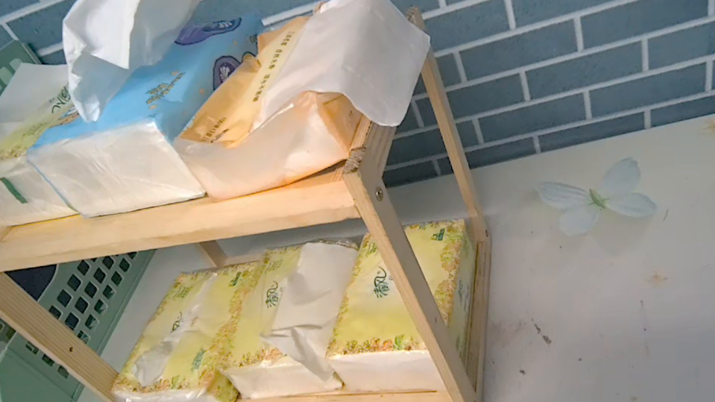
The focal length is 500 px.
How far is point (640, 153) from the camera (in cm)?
53.2
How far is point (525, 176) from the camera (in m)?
0.564
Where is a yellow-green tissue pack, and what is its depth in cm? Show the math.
Pixel: (287, 322)
Edge pixels: (280, 396), (298, 246)
Size in the image = √((298 − 280)² + (396 − 246)²) = 151 px
Actual size ≈ 12.4 cm
Depth = focal length × actual size ÷ size in the image = 500 × 12.4 ÷ 151 = 41.1 cm
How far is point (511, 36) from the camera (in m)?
0.524
